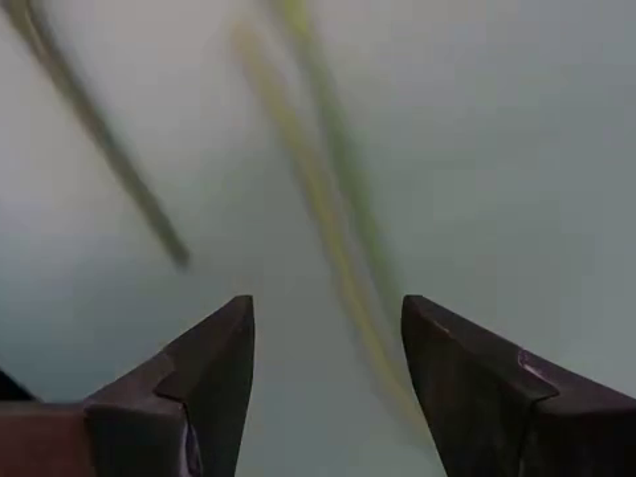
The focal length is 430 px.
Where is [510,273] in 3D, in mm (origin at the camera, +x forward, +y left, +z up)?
(194, -84, -15)

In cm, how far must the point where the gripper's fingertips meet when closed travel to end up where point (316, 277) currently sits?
6.8

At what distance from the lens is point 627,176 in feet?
0.617

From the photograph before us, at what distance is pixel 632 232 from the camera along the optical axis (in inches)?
7.78

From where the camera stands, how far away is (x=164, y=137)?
0.493 ft

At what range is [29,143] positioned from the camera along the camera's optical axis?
142mm

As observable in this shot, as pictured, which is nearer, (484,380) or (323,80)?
(484,380)

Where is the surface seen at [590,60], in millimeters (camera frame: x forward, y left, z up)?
(169, -103, 67)

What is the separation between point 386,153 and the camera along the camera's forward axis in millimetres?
166

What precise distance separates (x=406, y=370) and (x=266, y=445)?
7.5 cm

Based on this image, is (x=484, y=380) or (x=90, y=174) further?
(x=90, y=174)

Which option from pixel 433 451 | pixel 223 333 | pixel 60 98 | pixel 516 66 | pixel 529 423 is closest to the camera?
pixel 529 423

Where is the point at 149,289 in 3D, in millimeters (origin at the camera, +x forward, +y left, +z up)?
(167, 68, -20)

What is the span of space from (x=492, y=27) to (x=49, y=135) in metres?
0.162

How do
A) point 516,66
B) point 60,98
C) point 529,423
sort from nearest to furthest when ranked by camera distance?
point 529,423
point 60,98
point 516,66

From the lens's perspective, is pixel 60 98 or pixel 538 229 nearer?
pixel 60 98

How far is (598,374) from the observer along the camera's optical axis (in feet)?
0.726

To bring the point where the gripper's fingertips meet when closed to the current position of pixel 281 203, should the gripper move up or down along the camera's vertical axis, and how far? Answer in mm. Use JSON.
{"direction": "up", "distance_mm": 34}

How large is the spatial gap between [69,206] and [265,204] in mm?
72

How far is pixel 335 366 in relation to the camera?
0.194m

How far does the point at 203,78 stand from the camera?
5.76 inches

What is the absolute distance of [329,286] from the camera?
0.591 feet

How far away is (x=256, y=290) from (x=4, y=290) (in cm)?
9.8

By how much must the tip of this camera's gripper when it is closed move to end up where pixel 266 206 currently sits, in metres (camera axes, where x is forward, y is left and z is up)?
(0.055, 0.023, 0.033)

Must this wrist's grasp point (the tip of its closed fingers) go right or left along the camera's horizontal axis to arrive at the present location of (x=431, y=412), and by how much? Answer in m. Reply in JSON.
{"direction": "right", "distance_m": 0.021}

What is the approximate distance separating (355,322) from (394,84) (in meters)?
0.098

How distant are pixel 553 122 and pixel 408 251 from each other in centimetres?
7.5
